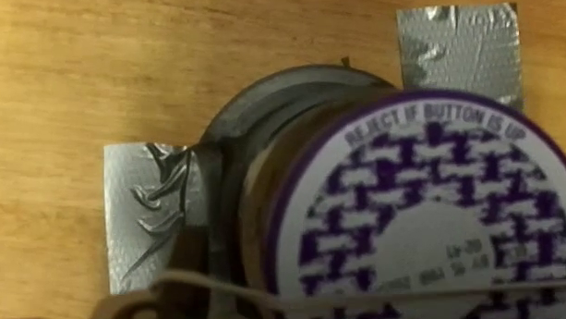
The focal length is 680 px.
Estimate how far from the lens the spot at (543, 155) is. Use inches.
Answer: 5.2 inches
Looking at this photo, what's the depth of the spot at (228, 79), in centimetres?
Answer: 26.0 centimetres
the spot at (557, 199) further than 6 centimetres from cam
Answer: Yes
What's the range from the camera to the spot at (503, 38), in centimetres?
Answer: 27.1 centimetres
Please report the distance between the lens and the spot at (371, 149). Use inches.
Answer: 5.0 inches
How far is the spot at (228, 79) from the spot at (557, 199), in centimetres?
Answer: 15.2 centimetres
